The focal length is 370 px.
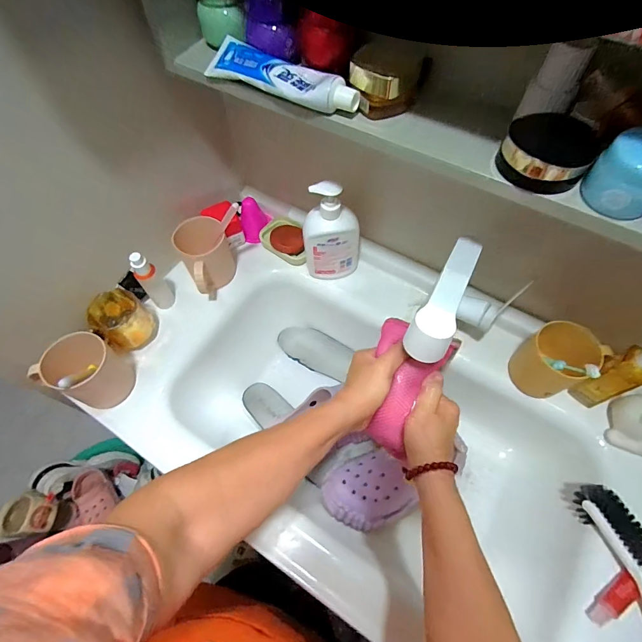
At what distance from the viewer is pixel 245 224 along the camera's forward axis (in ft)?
2.326

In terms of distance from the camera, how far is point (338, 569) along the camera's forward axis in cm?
46.1

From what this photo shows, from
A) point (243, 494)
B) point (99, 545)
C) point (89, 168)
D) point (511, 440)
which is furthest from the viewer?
point (511, 440)

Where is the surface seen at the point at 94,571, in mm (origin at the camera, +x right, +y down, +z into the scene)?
(-121, 134, 196)

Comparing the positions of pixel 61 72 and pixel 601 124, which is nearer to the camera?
pixel 601 124

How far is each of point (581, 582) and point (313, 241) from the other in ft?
1.934

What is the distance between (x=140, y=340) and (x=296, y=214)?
1.251 feet

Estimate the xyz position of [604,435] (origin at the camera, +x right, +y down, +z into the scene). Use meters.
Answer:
(0.410, 0.165, 0.529)

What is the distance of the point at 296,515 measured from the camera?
0.494 metres

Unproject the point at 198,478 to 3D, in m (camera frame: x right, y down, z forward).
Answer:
(-0.101, 0.129, 0.301)

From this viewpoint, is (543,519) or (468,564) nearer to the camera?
(468,564)

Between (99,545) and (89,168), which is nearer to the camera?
(99,545)

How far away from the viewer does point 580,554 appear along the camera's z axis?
480 mm

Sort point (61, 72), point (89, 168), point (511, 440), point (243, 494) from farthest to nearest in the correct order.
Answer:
point (511, 440) > point (89, 168) > point (61, 72) > point (243, 494)

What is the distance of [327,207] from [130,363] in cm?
42.6

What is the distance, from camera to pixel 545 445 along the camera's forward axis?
1.894ft

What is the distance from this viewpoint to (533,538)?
0.527 meters

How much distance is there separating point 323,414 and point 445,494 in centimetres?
14.8

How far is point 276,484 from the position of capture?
0.337m

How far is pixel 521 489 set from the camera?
1.885 feet

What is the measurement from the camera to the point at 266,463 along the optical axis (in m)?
0.337

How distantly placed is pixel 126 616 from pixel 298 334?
0.591 m

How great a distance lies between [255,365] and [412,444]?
0.399 m
